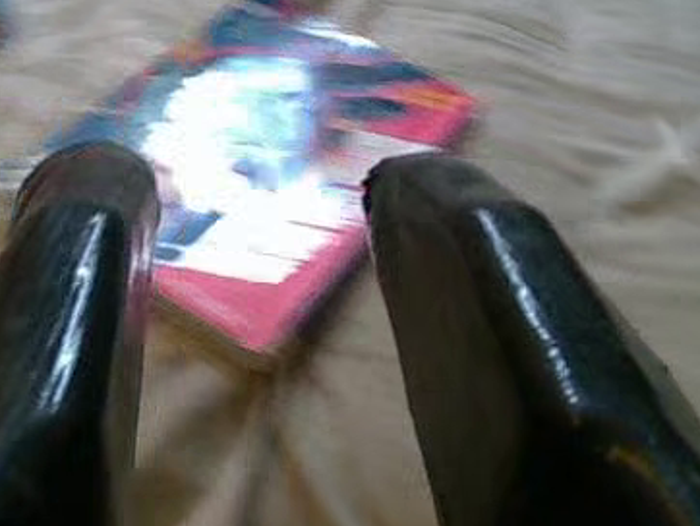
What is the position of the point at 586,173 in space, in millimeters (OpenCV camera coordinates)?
(120, -47, 414)

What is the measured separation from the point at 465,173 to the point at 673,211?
13.86 inches

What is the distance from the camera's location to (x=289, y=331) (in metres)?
0.305

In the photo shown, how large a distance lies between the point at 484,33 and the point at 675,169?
0.137m

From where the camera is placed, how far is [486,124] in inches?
16.69

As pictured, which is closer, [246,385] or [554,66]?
[246,385]

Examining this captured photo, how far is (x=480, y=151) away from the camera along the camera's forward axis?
0.407 m

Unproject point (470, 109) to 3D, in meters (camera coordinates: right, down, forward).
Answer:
(0.063, -0.083, 0.417)

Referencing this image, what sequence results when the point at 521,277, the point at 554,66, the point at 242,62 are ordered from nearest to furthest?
the point at 521,277 < the point at 242,62 < the point at 554,66

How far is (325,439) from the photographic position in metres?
0.298

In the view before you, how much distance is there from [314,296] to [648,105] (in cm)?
25.7

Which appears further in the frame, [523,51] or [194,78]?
[523,51]

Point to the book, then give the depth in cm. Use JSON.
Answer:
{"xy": [254, 155], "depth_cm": 35.9}

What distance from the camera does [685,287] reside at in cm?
37.4

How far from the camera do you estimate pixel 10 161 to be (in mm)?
347

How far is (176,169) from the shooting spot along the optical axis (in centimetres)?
34.4

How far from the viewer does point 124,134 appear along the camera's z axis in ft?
1.154
